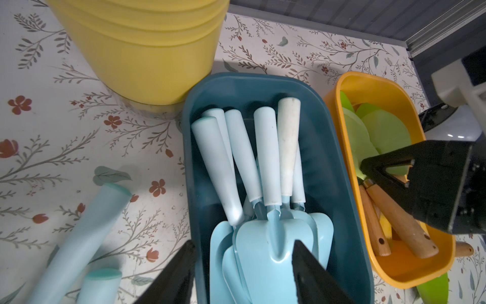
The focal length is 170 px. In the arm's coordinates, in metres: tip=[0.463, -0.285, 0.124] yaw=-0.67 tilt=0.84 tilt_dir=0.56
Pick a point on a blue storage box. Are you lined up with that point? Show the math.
Blue storage box: pixel (245, 92)
Going straight down, the gripper lands at: (214, 232)
Error right in the picture ≈ 0.020 m
Error up in the picture ≈ 0.132 m
Picture right, in the arm's axes = (cos(yaw), sin(yaw)) = (cos(-0.67), sin(-0.67)) = (0.784, -0.621)
Picture up, in the arm's axes = (-sin(yaw), cos(yaw)) = (0.621, 0.784)
Move = error right × picture right + error up × picture up = 0.020 × (0.784, -0.621) + 0.132 × (0.621, 0.784) = (0.098, 0.091) m
Goal = tip + move = (0.463, -0.285) + (0.098, 0.091) = (0.561, -0.194) m
Distance to move = √(0.098² + 0.091²) = 0.134 m
Lined up (within 0.02 m)? 0.134 ≥ 0.02, so no
